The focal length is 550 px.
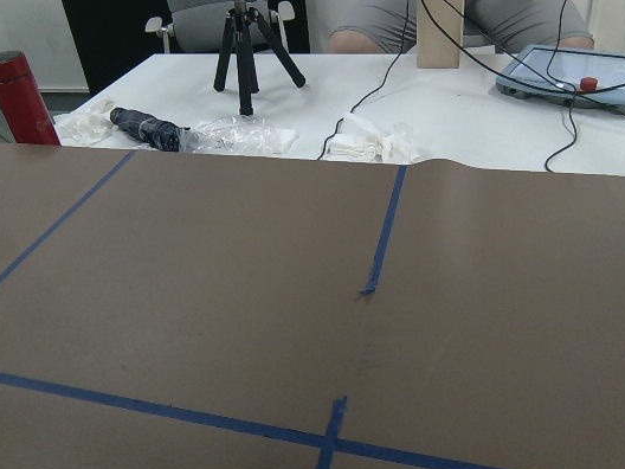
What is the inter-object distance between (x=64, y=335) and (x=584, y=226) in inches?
21.24

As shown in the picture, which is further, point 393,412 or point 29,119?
point 29,119

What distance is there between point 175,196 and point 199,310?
0.737 ft

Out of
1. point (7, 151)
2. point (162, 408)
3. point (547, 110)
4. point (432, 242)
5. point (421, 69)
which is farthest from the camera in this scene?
point (421, 69)

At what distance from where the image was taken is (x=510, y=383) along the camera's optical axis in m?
0.437

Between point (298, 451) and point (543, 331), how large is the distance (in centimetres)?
23.2

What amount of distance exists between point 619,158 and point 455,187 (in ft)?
1.276

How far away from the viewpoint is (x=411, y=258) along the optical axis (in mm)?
568

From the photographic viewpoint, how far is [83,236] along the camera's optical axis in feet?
2.206

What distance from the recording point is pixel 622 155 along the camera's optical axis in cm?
87.8

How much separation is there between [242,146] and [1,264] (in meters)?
0.499

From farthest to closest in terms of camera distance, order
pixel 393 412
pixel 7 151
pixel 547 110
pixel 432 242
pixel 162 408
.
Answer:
1. pixel 547 110
2. pixel 7 151
3. pixel 432 242
4. pixel 162 408
5. pixel 393 412

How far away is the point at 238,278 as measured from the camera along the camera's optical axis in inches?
22.65

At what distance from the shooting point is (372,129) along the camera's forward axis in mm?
1020

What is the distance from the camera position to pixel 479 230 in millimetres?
591

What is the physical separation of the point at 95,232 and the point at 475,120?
0.709m

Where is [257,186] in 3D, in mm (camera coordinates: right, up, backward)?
(-72, 63, -714)

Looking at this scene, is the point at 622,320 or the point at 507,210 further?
the point at 507,210

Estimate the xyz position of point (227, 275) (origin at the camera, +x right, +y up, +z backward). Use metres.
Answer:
(-0.089, -0.043, -0.583)

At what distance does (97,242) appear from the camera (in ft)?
2.157

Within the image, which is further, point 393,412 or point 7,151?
point 7,151

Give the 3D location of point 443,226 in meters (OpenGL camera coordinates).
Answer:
(0.144, 0.009, -0.604)

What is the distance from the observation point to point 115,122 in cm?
116.9
